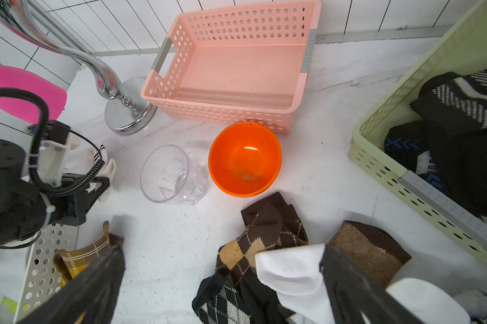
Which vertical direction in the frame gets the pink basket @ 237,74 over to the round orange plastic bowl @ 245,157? down
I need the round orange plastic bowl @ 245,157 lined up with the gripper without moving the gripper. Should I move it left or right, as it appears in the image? left
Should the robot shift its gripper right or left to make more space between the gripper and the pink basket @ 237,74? left
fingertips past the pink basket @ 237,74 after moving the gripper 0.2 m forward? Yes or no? No
